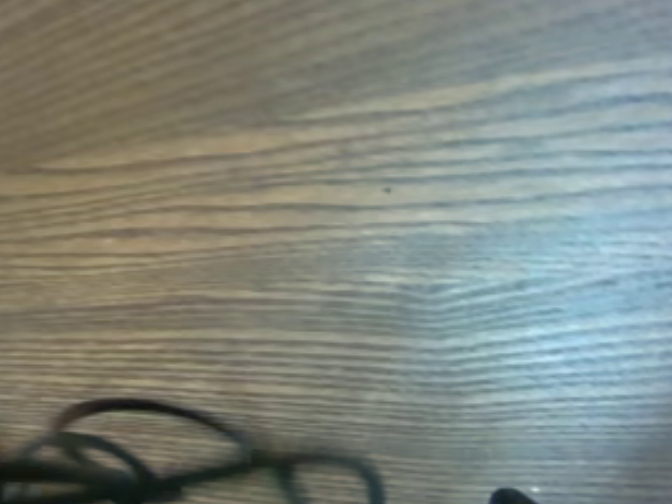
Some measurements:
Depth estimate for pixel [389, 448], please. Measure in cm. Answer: 25.7 cm from the camera.
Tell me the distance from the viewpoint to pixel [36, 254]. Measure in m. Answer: Maybe 0.330 m.
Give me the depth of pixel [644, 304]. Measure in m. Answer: Estimated at 0.236 m.
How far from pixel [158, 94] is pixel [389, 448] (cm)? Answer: The distance is about 18.4 cm.
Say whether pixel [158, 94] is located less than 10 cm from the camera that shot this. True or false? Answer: false
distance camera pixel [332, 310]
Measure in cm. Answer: About 27.2 cm.
